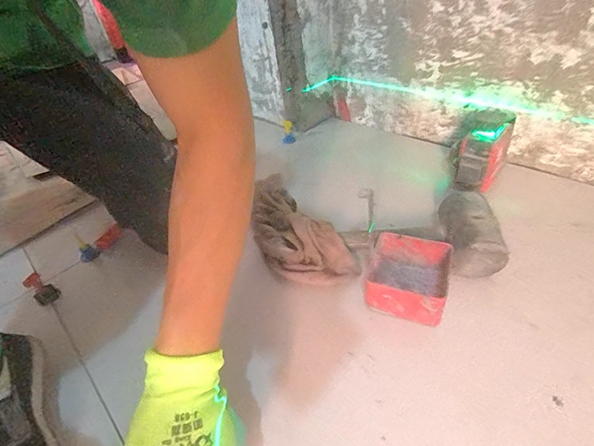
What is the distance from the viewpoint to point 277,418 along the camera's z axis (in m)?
0.374

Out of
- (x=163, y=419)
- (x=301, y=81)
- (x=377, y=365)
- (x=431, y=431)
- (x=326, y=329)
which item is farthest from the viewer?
(x=301, y=81)

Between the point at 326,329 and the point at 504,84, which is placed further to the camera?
the point at 504,84

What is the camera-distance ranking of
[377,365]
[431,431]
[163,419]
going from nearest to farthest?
[163,419]
[431,431]
[377,365]

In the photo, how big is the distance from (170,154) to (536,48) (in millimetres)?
612

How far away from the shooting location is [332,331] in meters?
0.448

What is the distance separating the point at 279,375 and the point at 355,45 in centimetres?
68.8

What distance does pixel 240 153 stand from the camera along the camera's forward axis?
0.279m

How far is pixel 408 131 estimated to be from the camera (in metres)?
0.810

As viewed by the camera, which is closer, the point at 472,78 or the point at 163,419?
the point at 163,419

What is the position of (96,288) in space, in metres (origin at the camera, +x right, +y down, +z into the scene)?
(-0.378, 0.123, 0.631)

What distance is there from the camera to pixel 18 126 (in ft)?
1.229

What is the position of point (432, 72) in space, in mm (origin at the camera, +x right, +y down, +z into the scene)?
(274, -305, 678)

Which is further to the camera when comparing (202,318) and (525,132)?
(525,132)

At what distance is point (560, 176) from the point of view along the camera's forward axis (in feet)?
2.072

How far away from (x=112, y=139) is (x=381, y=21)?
1.845 feet

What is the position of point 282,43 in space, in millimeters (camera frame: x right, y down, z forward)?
(-34, -408, 763)

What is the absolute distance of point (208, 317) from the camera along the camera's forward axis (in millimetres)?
290

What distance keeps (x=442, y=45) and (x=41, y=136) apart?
66.0cm

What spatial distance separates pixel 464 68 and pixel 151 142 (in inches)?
23.37

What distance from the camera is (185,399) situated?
0.883ft

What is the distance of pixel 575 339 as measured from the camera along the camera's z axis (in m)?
0.390

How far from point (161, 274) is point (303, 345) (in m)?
0.369
